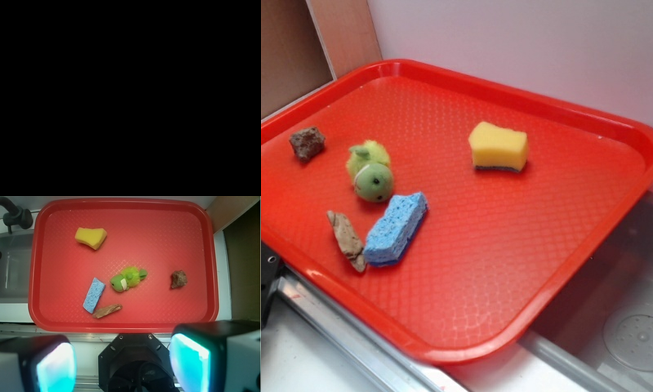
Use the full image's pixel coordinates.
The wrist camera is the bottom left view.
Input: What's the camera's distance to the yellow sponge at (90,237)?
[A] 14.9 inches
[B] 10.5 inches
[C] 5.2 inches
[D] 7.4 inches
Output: B
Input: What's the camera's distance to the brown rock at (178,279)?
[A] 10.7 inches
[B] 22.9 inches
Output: A
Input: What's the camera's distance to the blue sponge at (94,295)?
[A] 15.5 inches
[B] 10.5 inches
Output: B
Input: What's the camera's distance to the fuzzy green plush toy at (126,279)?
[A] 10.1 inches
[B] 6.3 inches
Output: A
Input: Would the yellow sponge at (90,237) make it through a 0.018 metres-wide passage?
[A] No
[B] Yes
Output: A
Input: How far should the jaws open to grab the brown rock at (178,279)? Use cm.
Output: 3.2 centimetres
